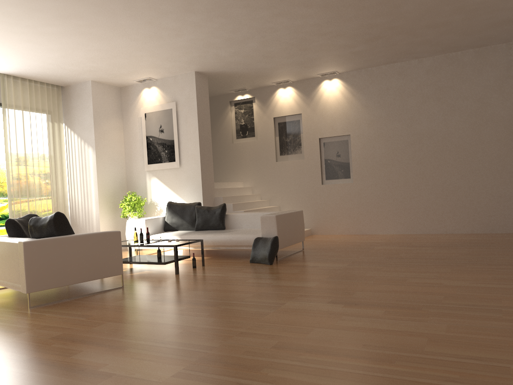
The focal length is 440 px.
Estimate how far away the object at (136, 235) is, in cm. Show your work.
Edges: (135, 227), (136, 243)
True span ≈ 25.6 cm
Span in the image = √((136 − 135)² + (243 − 227)²) = 16 px
Depth = focal length × true span ÷ span in the image = 440 × 25.6 ÷ 16 = 704.0 cm
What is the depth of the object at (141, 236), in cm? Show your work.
Edges: (141, 228), (142, 243)
True span ≈ 24.6 cm
Span in the image = √((142 − 141)² + (243 − 228)²) = 15 px
Depth = focal length × true span ÷ span in the image = 440 × 24.6 ÷ 15 = 721.6 cm
